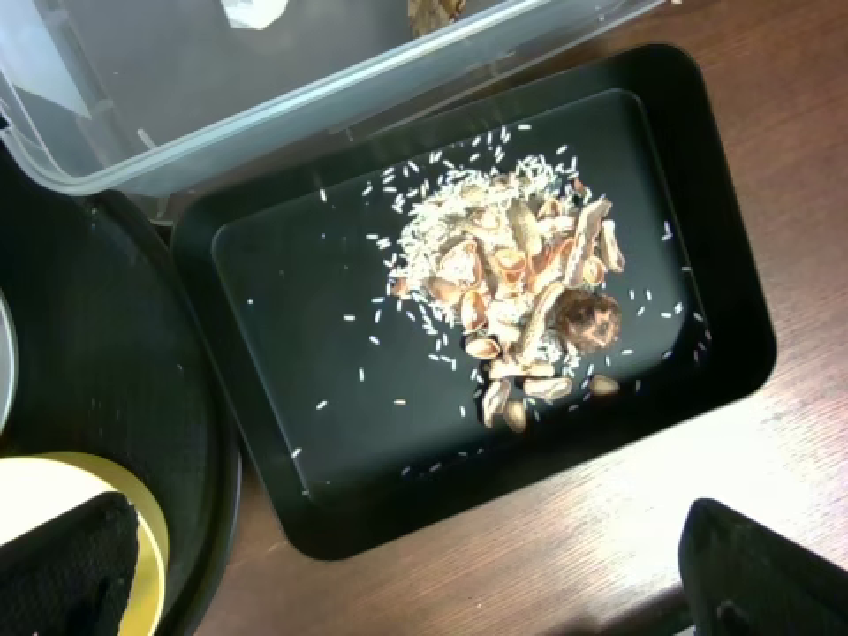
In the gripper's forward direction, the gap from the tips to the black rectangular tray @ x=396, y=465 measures 18.5 cm.
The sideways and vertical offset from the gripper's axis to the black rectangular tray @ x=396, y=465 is 0.6 cm to the left and 13.7 cm down.
